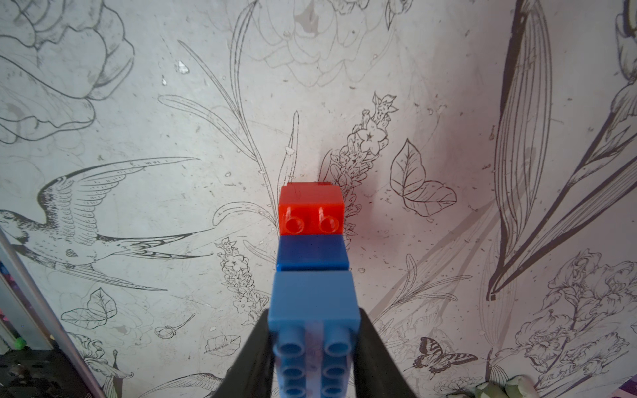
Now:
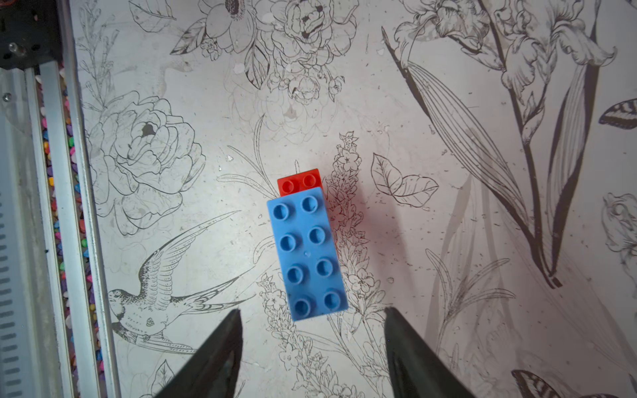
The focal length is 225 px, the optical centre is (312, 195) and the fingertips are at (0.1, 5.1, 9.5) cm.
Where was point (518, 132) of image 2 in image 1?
[573, 170]
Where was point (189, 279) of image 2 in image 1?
[122, 221]
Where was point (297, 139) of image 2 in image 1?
[307, 77]
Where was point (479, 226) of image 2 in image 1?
[468, 247]
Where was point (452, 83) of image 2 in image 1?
[561, 74]
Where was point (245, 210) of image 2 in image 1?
[206, 160]
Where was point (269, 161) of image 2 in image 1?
[253, 97]
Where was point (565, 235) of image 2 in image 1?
[527, 270]
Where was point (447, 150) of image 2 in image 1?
[491, 165]
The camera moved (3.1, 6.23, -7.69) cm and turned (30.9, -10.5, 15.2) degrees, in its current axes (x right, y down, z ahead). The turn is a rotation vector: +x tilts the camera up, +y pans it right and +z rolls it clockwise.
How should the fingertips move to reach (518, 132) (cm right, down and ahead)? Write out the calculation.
In image 1: (573, 170)
Lens distortion: small
Corrected for the turn = (573, 170) rotated by (-30.9, 10.5, -15.2) degrees = (691, 208)
Disparity in x = 691 − 518 = 173 px
Pixels from centre = 691 − 312 = 379 px
Depth = (focal length × move right − pixels from centre × move ahead) ÷ disparity = (225 × 3.1 − 379 × (-7.69)) ÷ 173 = (697.5 − (-2914.51)) ÷ 173 = 3612.01 ÷ 173 = 20.9 cm
Right of the camera ≈ 19.2 cm
Down from the camera ≈ -5.4 cm
From the fingertips = (right, down, depth) − fingertips = (19.2, -5.4, 20.9) − (0.1, 5.1, 9.5) = (19.1, -10.5, 11.4) cm
Between the fingers? no
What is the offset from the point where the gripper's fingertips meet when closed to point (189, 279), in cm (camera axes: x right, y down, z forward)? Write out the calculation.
In image 1: (122, 221)
Lens distortion: small
Corrected for the turn = (122, 221) rotated by (-30.9, 10.5, -15.2) degrees = (173, 409)
Disparity in y = 409 − 279 = 130 px
Pixels from centre = 409 − 195 = 214 px
Depth = (focal length × move down − pixels from centre × move ahead) ÷ disparity = (225 × 6.23 − 214 × (-7.69)) ÷ 130 = (1401.75 − (-1645.66)) ÷ 130 = 3047.41 ÷ 130 = 23.4 cm
Right of the camera ≈ -12.8 cm
Down from the camera ≈ 8.2 cm
From the fingertips = (right, down, depth) − fingertips = (-12.8, 8.2, 23.4) − (0.1, 5.1, 9.5) = (-12.9, 3.1, 13.9) cm
Between the fingers? no
